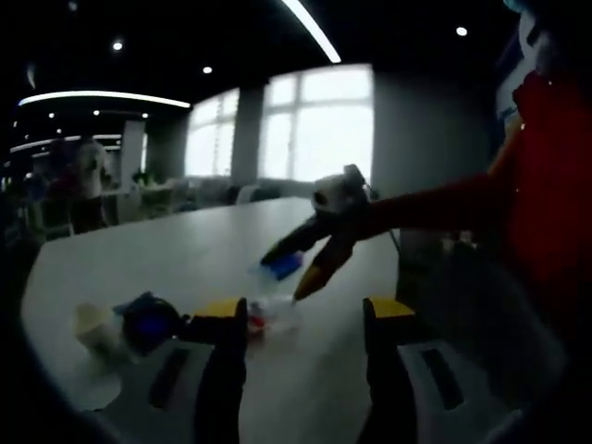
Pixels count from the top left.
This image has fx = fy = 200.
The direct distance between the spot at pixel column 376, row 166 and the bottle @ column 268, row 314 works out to 2.33 m.
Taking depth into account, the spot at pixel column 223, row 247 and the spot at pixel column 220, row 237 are 0.11 m apart.
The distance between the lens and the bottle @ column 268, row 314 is 0.27 m.
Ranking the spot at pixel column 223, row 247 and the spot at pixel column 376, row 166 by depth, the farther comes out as the spot at pixel column 376, row 166.
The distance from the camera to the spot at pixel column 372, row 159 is 2.26 m.
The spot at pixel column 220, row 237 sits 0.73 m from the camera.
